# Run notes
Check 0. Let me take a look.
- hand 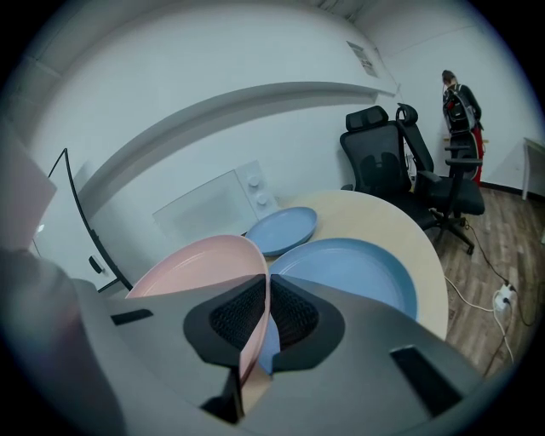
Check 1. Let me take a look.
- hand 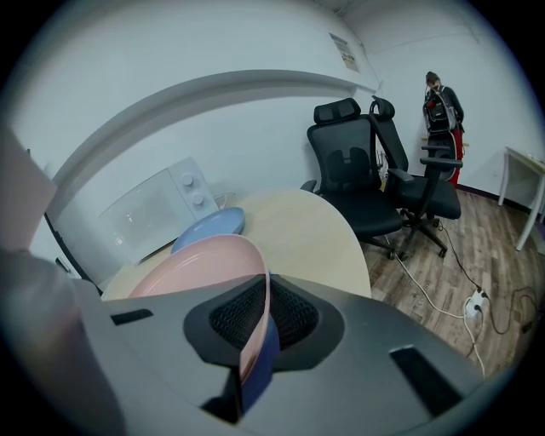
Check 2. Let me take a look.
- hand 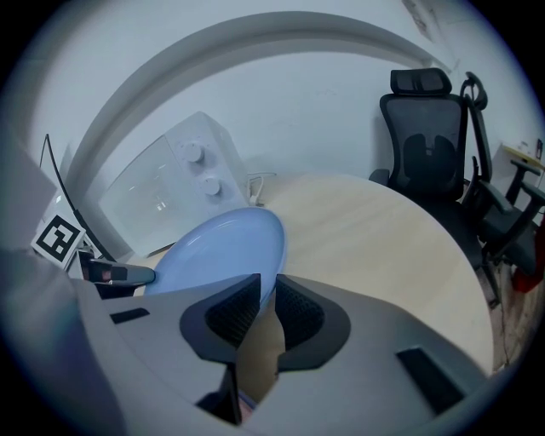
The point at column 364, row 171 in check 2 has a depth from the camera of 718 mm.
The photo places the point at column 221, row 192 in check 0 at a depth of 446 mm.
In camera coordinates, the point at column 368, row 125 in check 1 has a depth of 668 mm.
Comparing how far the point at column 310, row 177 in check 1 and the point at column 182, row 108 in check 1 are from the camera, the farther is the point at column 310, row 177 in check 1.
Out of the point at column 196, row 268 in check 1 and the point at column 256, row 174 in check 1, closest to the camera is the point at column 196, row 268 in check 1.
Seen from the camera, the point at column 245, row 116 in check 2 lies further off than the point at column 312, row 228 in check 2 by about 315 mm.
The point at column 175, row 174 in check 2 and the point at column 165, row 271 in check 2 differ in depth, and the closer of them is the point at column 165, row 271 in check 2.
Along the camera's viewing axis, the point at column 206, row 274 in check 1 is 167 mm out.
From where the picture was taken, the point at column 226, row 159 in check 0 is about 796 mm away.
